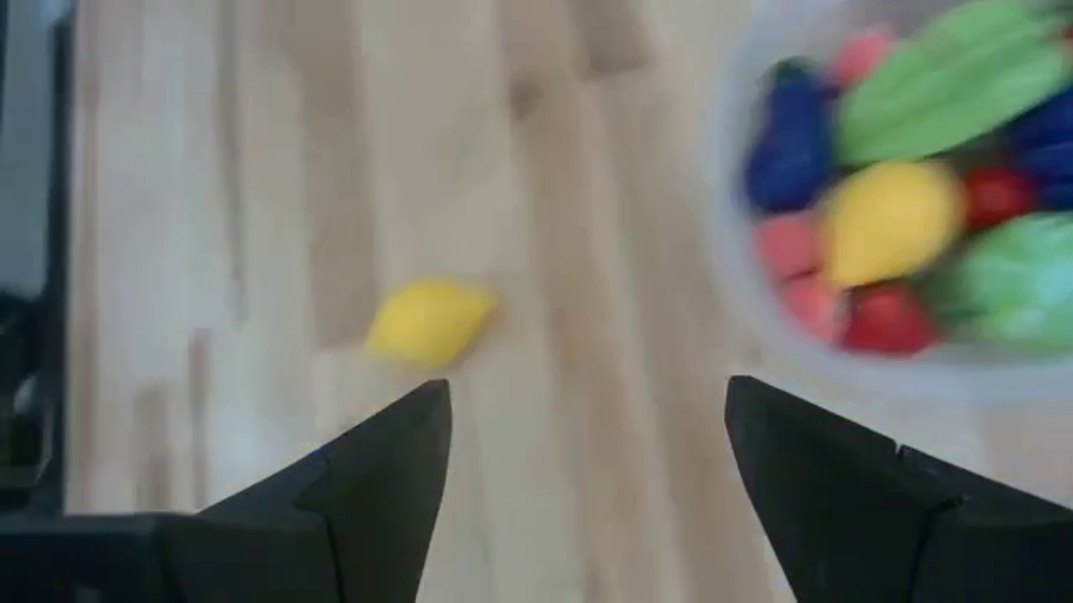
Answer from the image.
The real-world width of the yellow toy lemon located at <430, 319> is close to 0.047 meters.
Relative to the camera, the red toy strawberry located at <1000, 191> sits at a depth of 0.207 meters.
